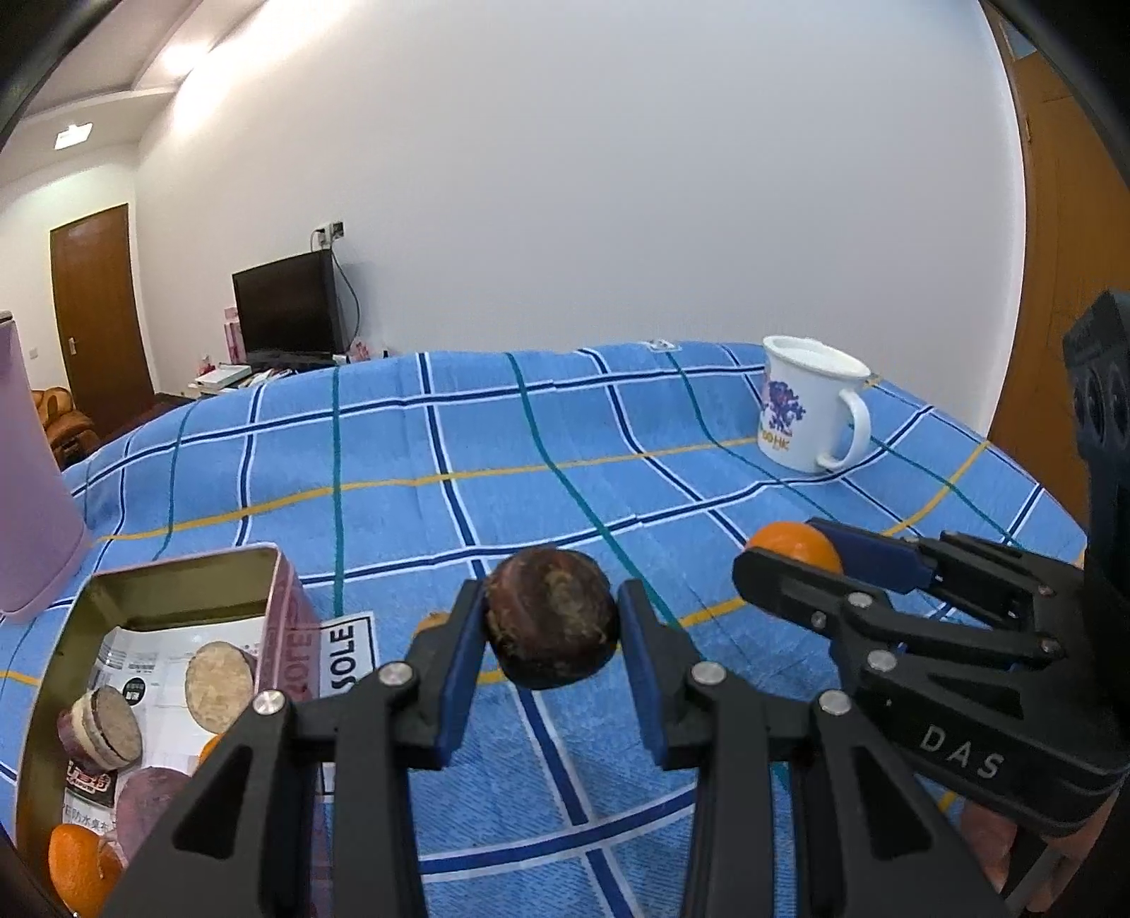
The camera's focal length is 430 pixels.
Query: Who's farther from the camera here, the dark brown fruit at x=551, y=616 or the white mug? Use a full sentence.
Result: Depth comparison of the dark brown fruit at x=551, y=616 and the white mug: the farther is the white mug.
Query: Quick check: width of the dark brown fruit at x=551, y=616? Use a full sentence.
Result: The true width of the dark brown fruit at x=551, y=616 is 3.4 centimetres.
